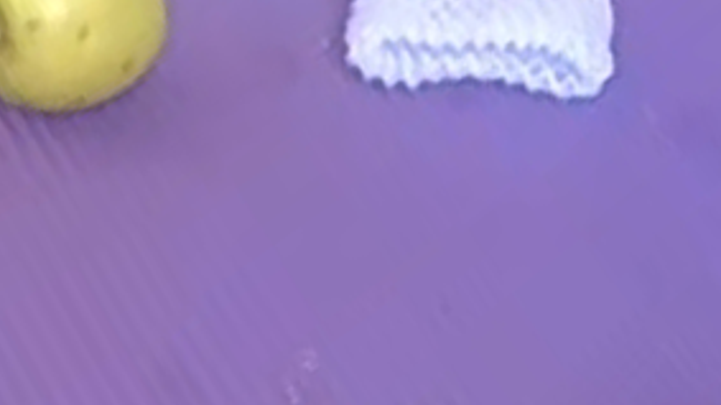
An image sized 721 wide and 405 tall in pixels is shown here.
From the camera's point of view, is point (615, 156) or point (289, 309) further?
point (615, 156)

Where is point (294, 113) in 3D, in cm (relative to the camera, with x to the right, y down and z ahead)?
(-2.3, -3.2, 62.0)

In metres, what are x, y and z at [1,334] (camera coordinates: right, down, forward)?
(-0.107, 0.040, 0.529)

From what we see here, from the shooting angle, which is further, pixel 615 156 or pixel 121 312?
pixel 615 156

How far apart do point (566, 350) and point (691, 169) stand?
0.106 metres

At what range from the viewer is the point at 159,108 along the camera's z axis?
62.3cm

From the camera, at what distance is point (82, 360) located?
521mm

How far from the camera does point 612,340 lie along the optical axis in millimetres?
536

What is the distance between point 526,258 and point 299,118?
10.5 cm

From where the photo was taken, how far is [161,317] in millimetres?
538

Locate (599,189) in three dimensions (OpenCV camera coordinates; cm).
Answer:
(8.2, -0.4, 59.5)

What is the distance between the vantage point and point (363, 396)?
0.508 metres

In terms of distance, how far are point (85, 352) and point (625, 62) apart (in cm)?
23.4

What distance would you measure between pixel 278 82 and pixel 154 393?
0.536 feet

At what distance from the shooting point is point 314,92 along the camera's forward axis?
0.630 meters

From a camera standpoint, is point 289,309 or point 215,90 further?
point 215,90

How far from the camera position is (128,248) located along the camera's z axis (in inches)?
22.21

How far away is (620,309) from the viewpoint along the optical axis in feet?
1.790

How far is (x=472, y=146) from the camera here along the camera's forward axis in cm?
60.4

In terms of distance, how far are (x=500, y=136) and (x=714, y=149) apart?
0.250 feet
